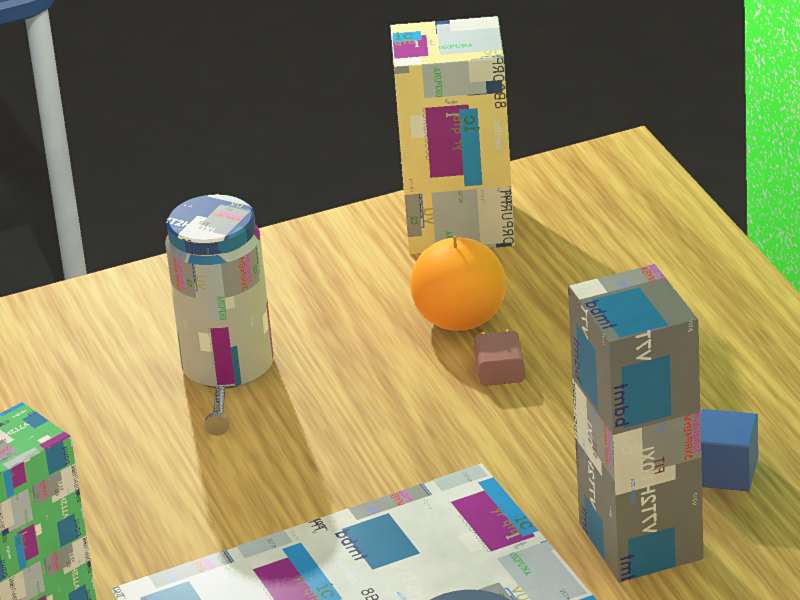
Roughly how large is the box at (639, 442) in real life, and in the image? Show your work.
Physical span: about 22.1 cm
Endpoints: (631, 270), (646, 574)
Span in pixels = sqrt((646 - 631)^2 + (574 - 270)^2) = 304 px
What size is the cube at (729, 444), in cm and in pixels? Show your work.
Physical span: about 5.7 cm
Endpoints: (729, 411), (729, 489)
Span in pixels = 489 - 411 = 78 px
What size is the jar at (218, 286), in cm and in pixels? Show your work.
Physical span: about 15.1 cm
Endpoints: (207, 195), (231, 387)
Span in pixels = sqrt((231 - 207)^2 + (387 - 195)^2) = 193 px
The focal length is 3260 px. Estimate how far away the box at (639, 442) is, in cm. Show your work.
Depth = focal length * physical span / span in pixels = 3260 * 22.1 / 304 = 237.0 cm
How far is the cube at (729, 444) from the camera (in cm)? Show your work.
Depth = focal length * physical span / span in pixels = 3260 * 5.7 / 78 = 238.2 cm
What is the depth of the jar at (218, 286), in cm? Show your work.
Depth = focal length * physical span / span in pixels = 3260 * 15.1 / 193 = 255.1 cm
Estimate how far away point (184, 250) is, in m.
2.47
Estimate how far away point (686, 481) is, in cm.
228.0
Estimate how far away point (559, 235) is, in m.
2.69
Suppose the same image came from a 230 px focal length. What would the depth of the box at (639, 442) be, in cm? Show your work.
Depth = focal length * physical span / span in pixels = 230 * 22.1 / 304 = 16.7 cm
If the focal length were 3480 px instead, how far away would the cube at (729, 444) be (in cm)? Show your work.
Depth = focal length * physical span / span in pixels = 3480 * 5.7 / 78 = 254.3 cm
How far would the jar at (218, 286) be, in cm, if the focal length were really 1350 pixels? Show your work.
Depth = focal length * physical span / span in pixels = 1350 * 15.1 / 193 = 105.6 cm
